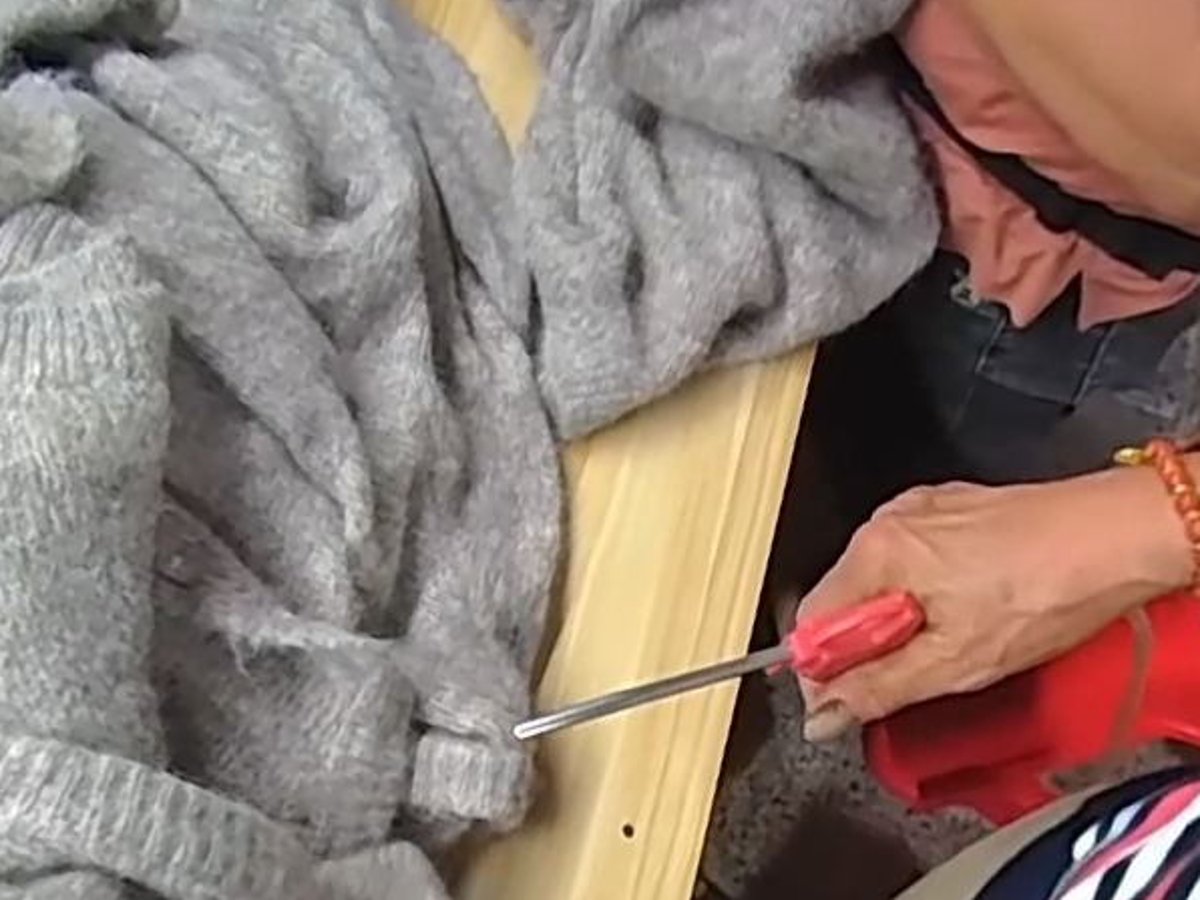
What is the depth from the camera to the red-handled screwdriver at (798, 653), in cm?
39.8
